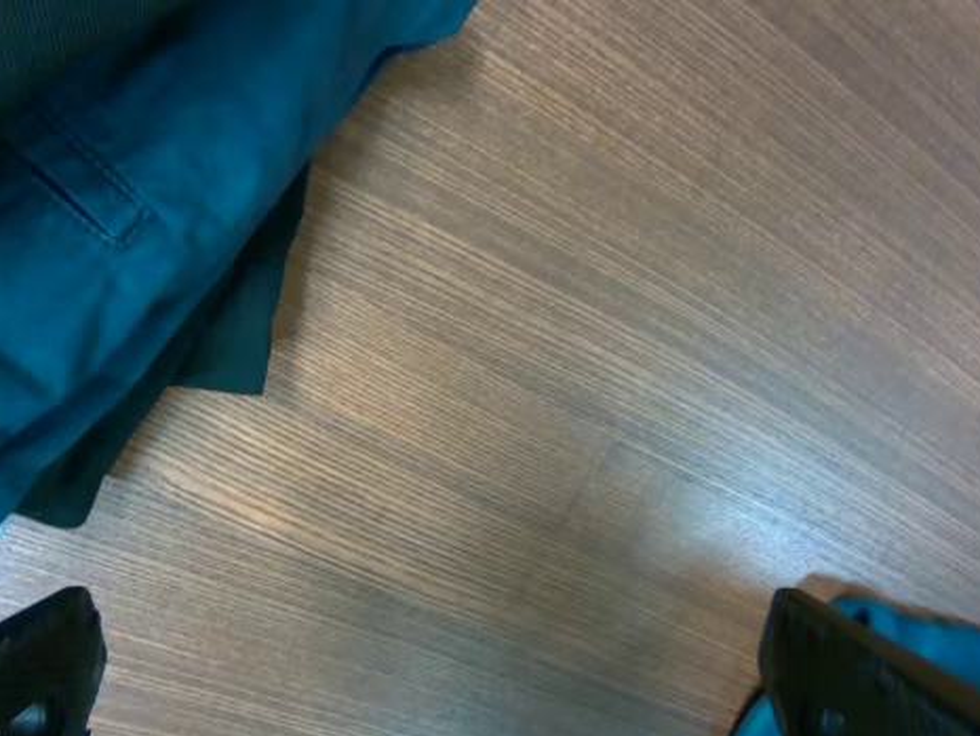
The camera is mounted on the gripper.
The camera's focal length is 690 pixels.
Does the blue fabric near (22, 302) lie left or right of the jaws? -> Left
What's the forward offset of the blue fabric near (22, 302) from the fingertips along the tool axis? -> 8.5cm
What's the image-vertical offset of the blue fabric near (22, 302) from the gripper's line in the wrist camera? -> 1.7cm up
